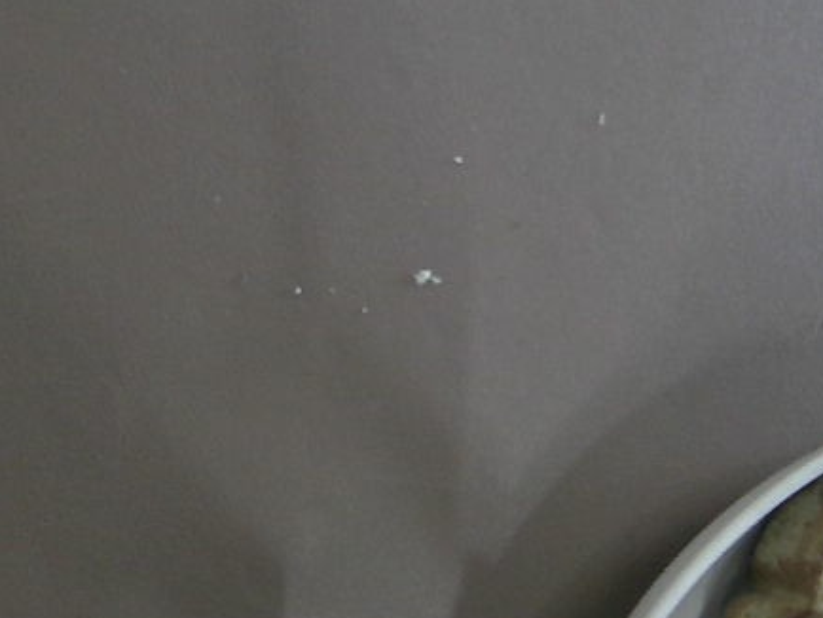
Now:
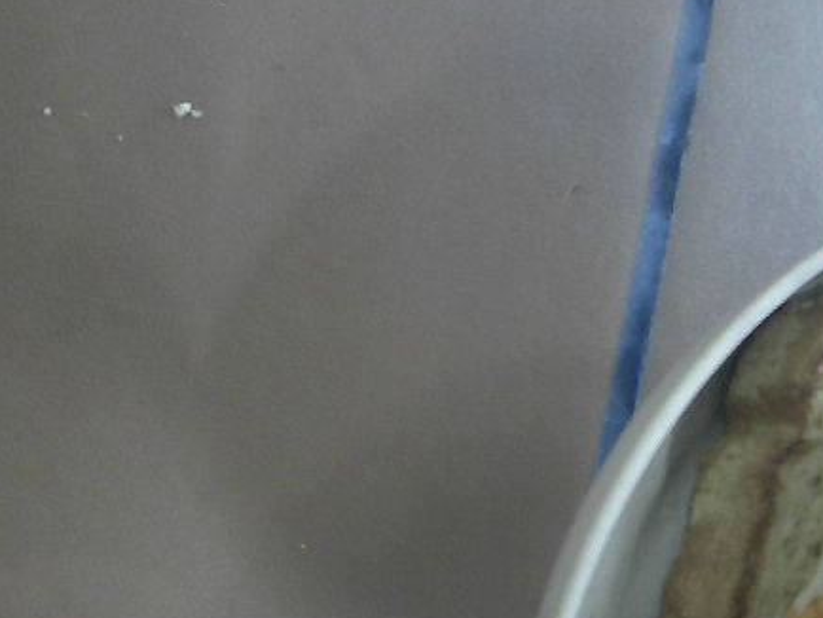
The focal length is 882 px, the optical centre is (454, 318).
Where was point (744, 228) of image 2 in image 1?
out of view
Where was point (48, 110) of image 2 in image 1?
[298, 290]
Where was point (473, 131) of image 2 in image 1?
[713, 272]
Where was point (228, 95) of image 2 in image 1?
[466, 258]
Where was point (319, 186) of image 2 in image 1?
[557, 342]
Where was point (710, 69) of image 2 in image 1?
out of view
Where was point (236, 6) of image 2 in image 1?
[472, 170]
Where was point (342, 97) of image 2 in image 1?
[578, 249]
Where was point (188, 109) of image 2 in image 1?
[428, 276]
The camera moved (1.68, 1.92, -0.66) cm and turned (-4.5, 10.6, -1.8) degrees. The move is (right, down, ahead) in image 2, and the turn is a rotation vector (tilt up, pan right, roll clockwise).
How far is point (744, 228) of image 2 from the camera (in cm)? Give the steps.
Match in image 1: out of view, so can't triangulate
Depth ≈ 25.4 cm
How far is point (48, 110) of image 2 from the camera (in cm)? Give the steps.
Match in image 1: (298, 290)
Lens distortion: small
Corrected for the turn = (298, 290) rotated by (4.5, -10.6, 1.8) degrees = (123, 209)
Shift in y = 209 - 110 = 99 px
Pixels from centre = 209 - 318 = -109 px
Depth = (focal length * move down - pixels from centre * move ahead) / shift = (882 * 1.92 - (-109) * (-0.66)) / 99 = (1693.44 - 71.94) / 99 = 1621.5 / 99 = 16.4 cm
